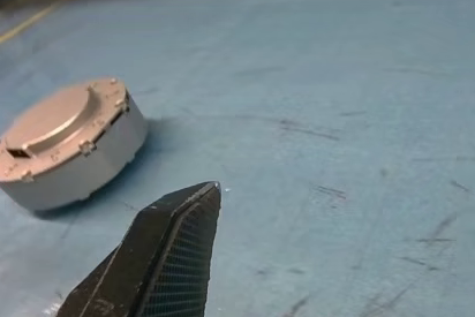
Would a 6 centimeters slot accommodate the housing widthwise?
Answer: No.
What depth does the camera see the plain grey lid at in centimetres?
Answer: Estimated at 28.2 centimeters.
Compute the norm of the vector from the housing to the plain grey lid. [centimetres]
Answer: That's roughly 2.2 centimeters.
